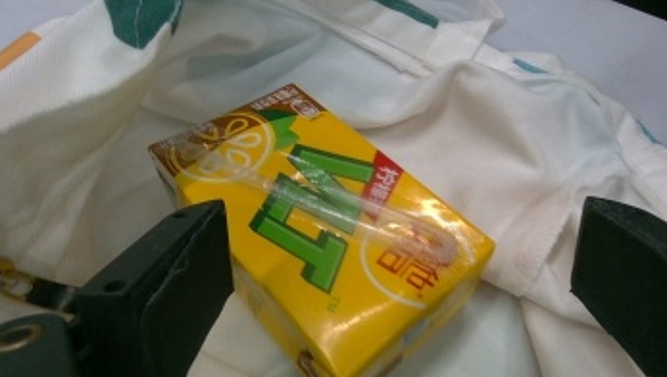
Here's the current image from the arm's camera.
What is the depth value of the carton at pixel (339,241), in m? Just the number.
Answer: 0.127
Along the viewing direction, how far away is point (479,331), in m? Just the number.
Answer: 0.150
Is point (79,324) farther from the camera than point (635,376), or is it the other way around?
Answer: point (635,376)
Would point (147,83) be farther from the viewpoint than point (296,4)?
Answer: No
